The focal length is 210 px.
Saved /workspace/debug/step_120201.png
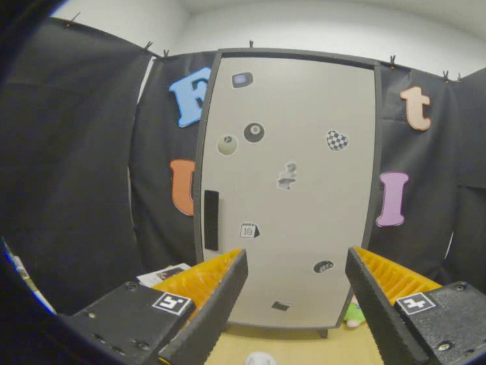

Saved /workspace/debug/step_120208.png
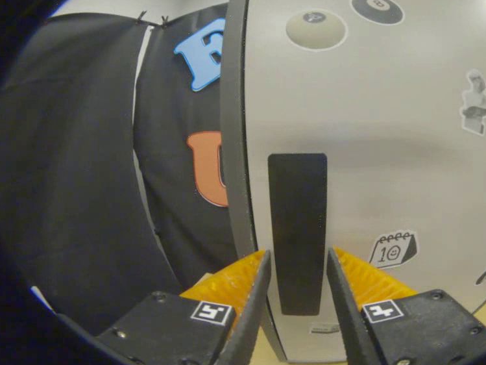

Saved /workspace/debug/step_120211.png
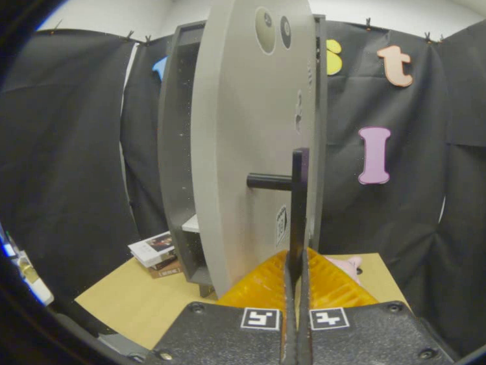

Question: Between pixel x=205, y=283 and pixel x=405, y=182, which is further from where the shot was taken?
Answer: pixel x=405, y=182

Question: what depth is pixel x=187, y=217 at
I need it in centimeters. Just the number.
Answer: 27.7

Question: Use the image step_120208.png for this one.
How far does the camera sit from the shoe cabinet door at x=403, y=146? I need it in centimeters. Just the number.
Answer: 10.9

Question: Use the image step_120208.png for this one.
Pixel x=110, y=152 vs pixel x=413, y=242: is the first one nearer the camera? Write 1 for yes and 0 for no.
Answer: 0

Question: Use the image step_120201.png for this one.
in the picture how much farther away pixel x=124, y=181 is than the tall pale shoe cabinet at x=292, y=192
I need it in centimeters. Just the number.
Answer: 71.0

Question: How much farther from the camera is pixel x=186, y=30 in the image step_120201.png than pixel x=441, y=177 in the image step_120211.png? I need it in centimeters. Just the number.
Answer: 80.9

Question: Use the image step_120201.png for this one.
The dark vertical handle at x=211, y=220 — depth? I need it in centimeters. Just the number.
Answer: 41.3

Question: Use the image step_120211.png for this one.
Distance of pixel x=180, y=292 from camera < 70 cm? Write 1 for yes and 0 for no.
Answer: 1

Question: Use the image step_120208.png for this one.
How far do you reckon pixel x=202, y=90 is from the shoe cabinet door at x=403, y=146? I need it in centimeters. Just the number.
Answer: 80.8

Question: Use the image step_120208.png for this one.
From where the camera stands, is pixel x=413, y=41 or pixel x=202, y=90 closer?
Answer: pixel x=413, y=41

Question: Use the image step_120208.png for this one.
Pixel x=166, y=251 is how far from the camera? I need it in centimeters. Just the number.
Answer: 92.3

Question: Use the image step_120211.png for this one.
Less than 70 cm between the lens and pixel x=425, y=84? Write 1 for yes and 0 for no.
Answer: 1

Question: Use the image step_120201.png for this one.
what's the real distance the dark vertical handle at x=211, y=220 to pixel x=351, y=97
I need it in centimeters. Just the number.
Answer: 40.0

